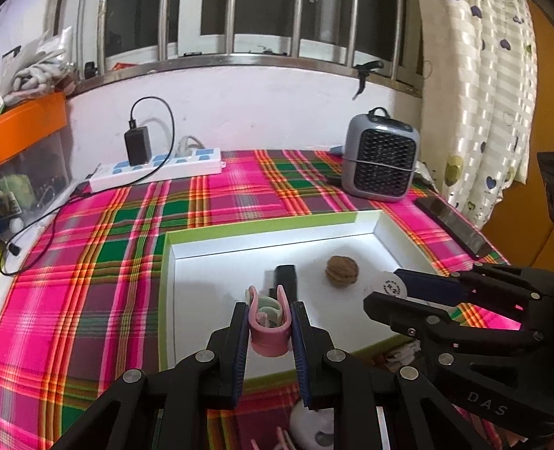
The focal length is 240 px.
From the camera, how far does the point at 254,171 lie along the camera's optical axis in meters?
0.429

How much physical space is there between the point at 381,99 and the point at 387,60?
0.459 feet

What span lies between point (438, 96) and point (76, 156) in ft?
2.747

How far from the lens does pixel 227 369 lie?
0.229 ft

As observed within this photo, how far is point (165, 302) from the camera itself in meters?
0.159

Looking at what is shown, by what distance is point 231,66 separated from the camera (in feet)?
1.358

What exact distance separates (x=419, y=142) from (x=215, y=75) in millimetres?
400

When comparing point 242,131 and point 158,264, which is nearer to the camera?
point 158,264

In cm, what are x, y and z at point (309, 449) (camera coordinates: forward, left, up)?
(9.4, -2.1, -13.1)

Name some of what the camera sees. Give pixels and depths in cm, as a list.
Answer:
- pink curved clip (268,327): 11.2 cm

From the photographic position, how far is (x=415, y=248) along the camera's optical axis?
22.3cm

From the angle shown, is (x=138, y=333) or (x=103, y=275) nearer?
(x=138, y=333)

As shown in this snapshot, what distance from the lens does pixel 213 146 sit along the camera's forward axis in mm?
502

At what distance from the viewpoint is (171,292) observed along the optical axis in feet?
0.614

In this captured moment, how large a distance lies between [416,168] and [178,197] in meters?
0.464

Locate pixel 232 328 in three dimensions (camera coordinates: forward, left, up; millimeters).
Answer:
(92, 19, -43)

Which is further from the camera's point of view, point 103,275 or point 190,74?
point 190,74

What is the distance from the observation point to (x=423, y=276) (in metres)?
0.135
